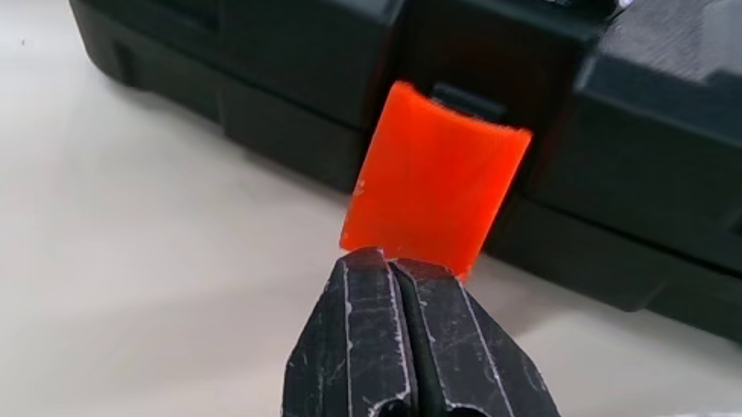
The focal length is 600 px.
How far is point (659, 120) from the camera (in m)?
0.106
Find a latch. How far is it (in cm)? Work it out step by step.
Location: (437, 183)
Edges: (363, 162), (496, 214)
Apparent size = √((496 - 363)² + (214 - 162)²) = 143 px
Real size ≈ 2.7 cm
Depth = focal length · real size / apparent size = 600 · 2.7 / 143 = 11.3 cm
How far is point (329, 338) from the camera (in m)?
0.069
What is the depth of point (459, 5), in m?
0.109
